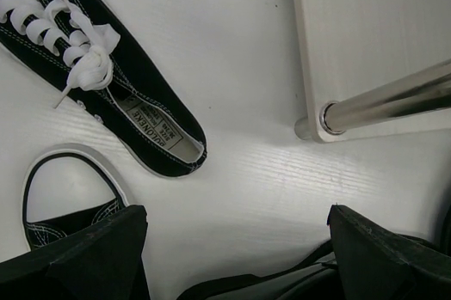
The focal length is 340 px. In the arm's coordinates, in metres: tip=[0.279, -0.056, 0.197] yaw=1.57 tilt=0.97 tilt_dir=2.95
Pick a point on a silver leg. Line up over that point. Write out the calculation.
Silver leg: pixel (437, 88)
Going straight down, the gripper lands at: (193, 200)
Offset right in the image ~ 0.110 m
Offset up in the image ~ 0.064 m
Image right, in the arm's axes = (cos(yaw), sin(yaw)) = (cos(1.57), sin(1.57)) = (0.001, 1.000)
Image up, in the arm's axes = (-sin(yaw), cos(yaw)) = (-1.000, 0.001)
Move = offset right * image right + offset up * image up = 0.110 * (0.001, 1.000) + 0.064 * (-1.000, 0.001) = (-0.064, 0.110) m
Goal = tip + move = (0.279, -0.056) + (-0.064, 0.110) = (0.215, 0.054) m
Distance to move = sqrt((-0.064)**2 + 0.110**2) = 0.127 m
Lined up before the move (within 0.02 m)? 0.127 >= 0.02, so no
